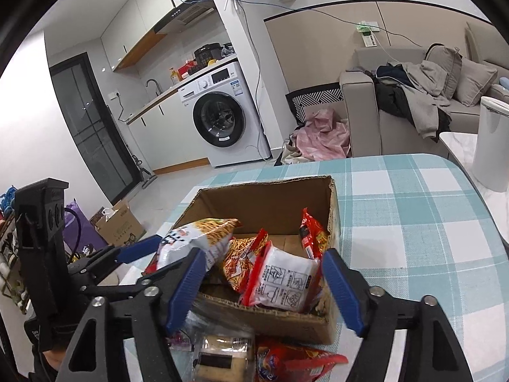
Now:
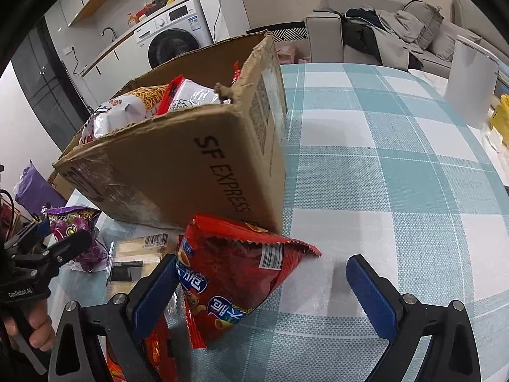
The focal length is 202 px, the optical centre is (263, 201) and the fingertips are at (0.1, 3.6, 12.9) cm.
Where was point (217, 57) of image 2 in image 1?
[284, 195]
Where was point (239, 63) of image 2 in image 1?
[308, 211]
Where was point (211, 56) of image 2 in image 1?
[279, 192]
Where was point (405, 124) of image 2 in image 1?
[434, 234]
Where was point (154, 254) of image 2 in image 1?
[241, 353]
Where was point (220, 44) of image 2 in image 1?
[287, 182]
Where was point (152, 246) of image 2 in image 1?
[240, 349]
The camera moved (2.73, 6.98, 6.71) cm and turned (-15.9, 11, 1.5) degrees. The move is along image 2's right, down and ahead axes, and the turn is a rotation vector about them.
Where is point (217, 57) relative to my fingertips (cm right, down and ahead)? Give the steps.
In image 1: (284, 195)
Lens distortion: too large to triangulate
Depth ≈ 16.2 cm
Right of the camera ≈ -4.8 cm
Down from the camera ≈ -14.6 cm
Offset = (right, down, depth) - fingertips = (-4.8, -14.6, 16.2) - (0.1, 3.6, 12.9) = (-4.9, -18.2, 3.3) cm
If I closed now, would that point be between the fingertips? no
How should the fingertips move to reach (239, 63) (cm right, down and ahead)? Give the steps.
In image 1: (308, 211)
Lens distortion: too large to triangulate
Depth ≈ 16.6 cm
Right of the camera ≈ -2.4 cm
Down from the camera ≈ -13.8 cm
Offset = (right, down, depth) - fingertips = (-2.4, -13.8, 16.6) - (0.1, 3.6, 12.9) = (-2.5, -17.4, 3.7) cm
If I closed now, would that point be between the fingertips? no
